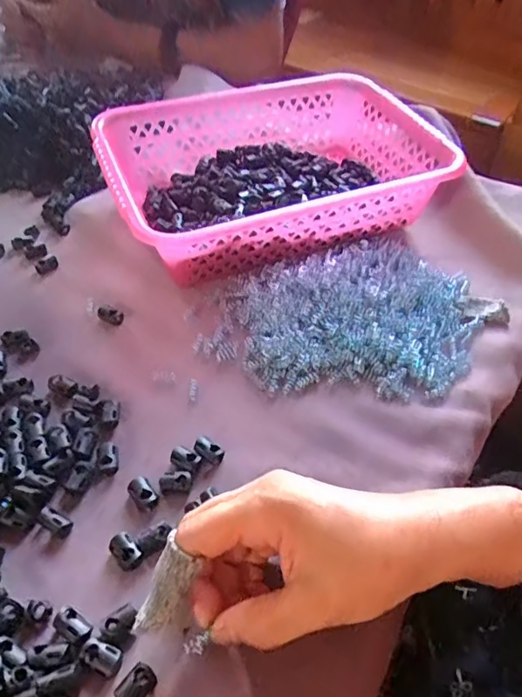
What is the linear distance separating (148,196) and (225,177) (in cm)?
8.6

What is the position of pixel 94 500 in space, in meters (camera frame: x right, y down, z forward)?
(-0.104, 0.095, 0.333)

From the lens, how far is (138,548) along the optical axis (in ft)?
0.996

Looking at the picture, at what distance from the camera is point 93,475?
1.095 feet

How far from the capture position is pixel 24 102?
59.4 centimetres

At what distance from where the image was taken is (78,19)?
0.777 meters

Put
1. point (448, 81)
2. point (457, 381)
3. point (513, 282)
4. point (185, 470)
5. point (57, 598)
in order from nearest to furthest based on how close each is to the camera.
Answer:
1. point (57, 598)
2. point (185, 470)
3. point (457, 381)
4. point (513, 282)
5. point (448, 81)

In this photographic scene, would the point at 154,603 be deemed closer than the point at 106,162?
Yes

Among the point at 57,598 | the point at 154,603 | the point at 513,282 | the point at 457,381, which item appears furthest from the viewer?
the point at 513,282

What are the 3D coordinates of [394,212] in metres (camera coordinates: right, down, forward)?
(0.125, -0.127, 0.498)

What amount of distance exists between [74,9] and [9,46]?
0.126m

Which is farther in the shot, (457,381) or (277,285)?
(277,285)

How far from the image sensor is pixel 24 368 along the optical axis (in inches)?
15.89

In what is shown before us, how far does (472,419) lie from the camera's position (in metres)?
0.377

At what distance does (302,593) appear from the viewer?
0.239 meters

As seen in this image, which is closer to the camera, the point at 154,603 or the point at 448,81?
the point at 154,603

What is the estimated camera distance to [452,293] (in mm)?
462

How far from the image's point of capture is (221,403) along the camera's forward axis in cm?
38.1

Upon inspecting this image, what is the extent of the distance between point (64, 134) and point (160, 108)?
13.0 cm

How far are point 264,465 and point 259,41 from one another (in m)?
0.783

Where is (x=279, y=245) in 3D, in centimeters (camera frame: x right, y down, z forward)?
(1.7, -9.1, 47.0)

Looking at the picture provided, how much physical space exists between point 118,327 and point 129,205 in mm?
98

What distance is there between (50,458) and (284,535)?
17.8 centimetres
